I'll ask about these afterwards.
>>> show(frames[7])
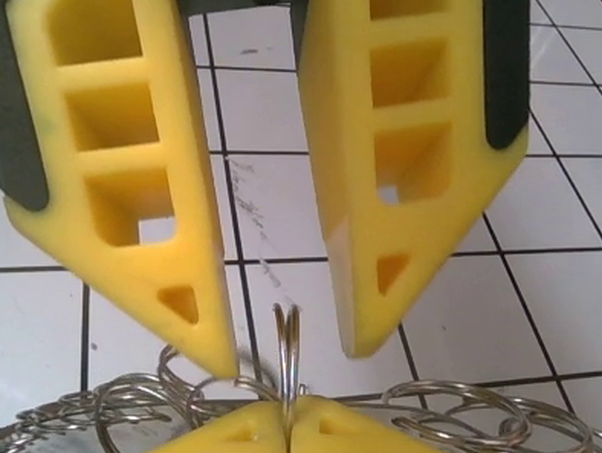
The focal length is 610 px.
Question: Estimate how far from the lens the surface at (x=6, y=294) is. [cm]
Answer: Maybe 35.3 cm.

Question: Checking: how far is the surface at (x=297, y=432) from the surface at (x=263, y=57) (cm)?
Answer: Around 49.7 cm, point to point.

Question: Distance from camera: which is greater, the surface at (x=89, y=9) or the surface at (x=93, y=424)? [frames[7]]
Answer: The surface at (x=93, y=424) is farther.

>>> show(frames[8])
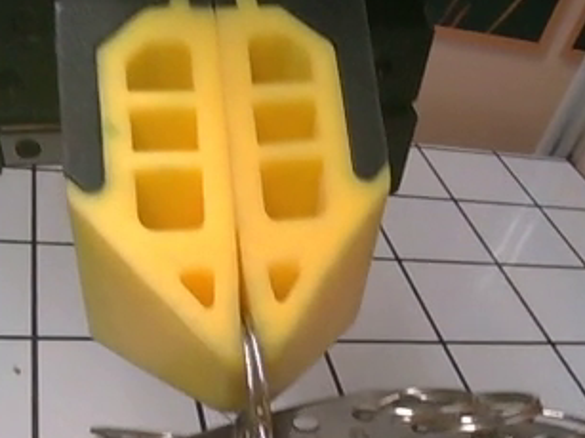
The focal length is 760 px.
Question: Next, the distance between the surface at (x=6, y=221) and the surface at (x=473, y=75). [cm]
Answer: ~55.1 cm

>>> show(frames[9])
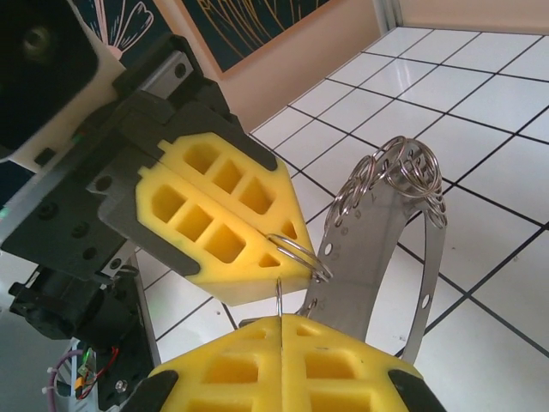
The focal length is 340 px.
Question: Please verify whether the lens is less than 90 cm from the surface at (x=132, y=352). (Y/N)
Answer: Y

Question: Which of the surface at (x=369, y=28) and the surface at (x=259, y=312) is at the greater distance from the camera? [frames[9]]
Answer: The surface at (x=369, y=28), by depth.

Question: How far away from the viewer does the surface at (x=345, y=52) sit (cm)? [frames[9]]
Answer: Somewhere near 76.5 cm.

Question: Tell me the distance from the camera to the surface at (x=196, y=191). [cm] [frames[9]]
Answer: It's about 10.9 cm away.

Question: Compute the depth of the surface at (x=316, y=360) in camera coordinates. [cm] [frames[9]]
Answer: It's 7.0 cm away.

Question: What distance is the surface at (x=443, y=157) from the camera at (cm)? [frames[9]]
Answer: The surface at (x=443, y=157) sits about 42.3 cm away.

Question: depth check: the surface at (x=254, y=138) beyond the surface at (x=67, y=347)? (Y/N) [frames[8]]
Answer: N

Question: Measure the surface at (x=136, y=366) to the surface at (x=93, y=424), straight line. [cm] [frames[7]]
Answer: That's roughly 4.4 cm.

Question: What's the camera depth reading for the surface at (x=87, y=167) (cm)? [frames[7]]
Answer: 7.6 cm.

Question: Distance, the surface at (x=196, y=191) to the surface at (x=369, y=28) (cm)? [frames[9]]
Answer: Just about 81.2 cm.

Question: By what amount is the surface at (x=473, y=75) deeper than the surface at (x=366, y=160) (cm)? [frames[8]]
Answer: 76.2 cm, approximately.

